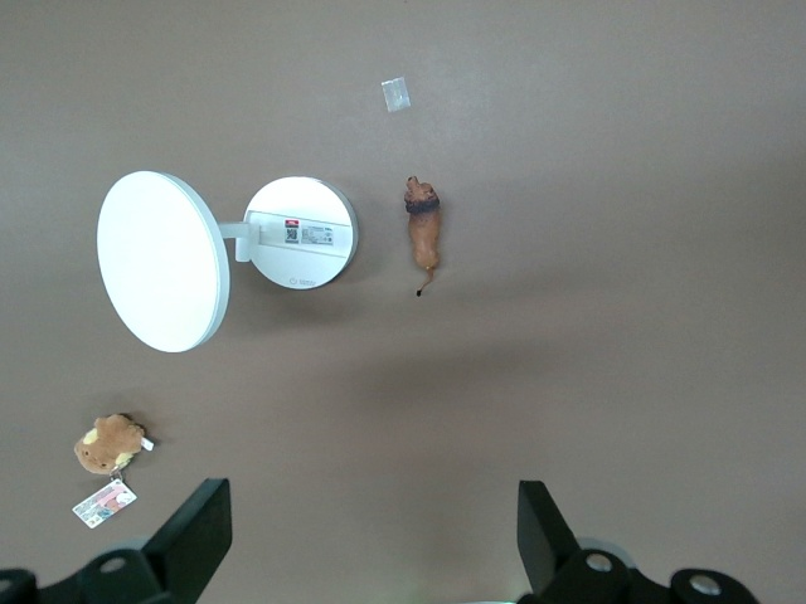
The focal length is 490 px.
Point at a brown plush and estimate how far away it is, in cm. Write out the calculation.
Pixel: (107, 447)
Opposite edges: (89, 469), (130, 420)
Apparent size = √((130 − 89)² + (469 − 420)²) = 64 px
Physical size ≈ 7.8 cm
Depth = focal length × physical size / apparent size = 490 × 7.8 / 64 = 59.7 cm
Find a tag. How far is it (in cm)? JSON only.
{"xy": [116, 496], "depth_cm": 63.6}
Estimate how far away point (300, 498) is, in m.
0.62
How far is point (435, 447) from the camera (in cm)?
59.3
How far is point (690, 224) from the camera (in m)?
0.51
